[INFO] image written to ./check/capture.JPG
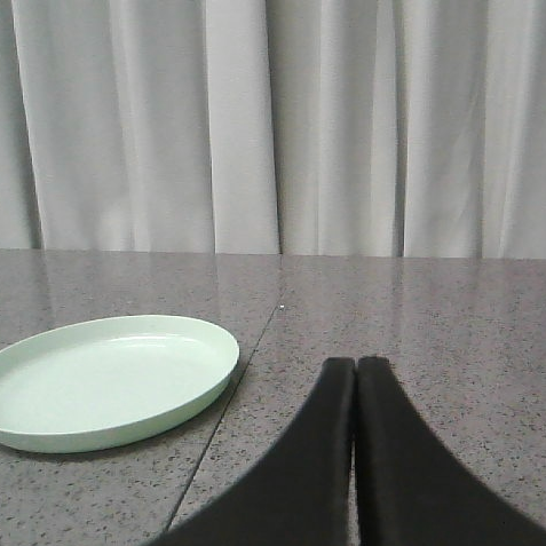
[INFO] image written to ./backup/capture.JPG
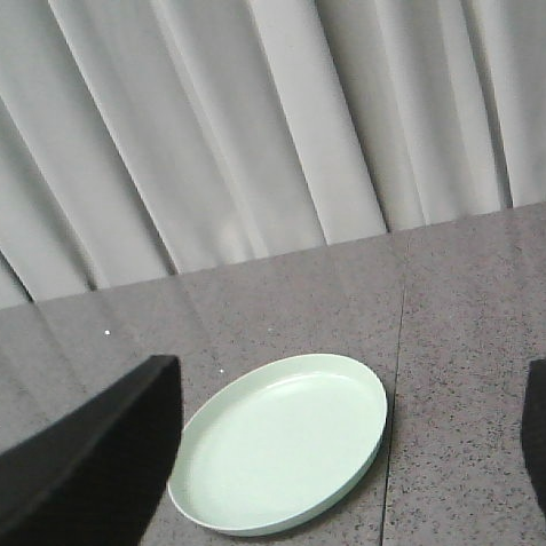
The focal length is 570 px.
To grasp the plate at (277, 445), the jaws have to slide left.
